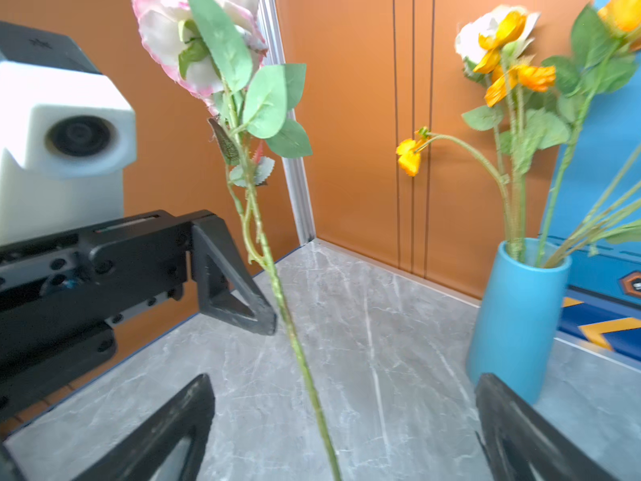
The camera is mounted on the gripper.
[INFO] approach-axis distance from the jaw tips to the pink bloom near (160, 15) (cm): 11.9
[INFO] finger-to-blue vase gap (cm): 30.4
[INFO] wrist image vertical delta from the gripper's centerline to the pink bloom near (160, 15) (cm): up by 12.0
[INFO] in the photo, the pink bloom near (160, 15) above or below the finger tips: above
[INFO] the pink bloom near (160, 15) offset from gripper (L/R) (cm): left by 9.7
